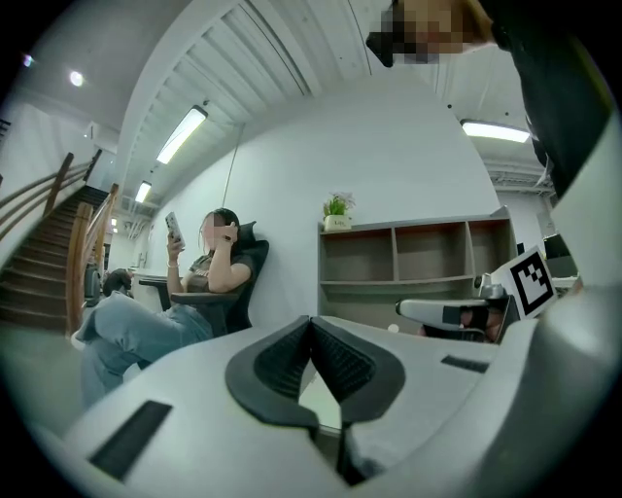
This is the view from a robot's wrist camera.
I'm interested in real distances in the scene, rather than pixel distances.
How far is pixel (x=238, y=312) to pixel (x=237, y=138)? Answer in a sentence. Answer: That's roughly 202.2 centimeters.
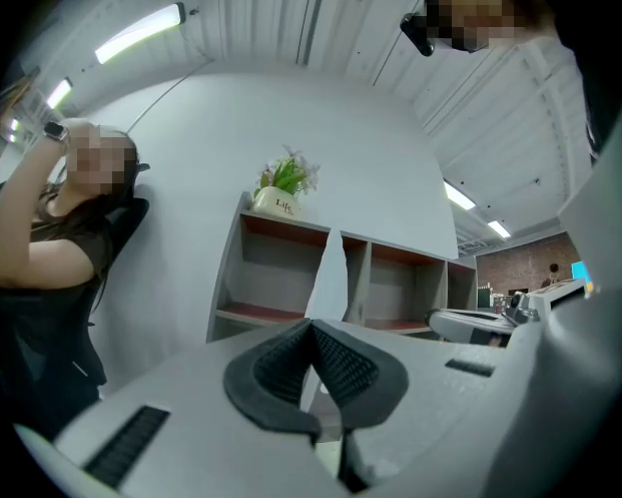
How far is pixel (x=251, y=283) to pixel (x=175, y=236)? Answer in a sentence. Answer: That's roughly 29.8 centimeters.
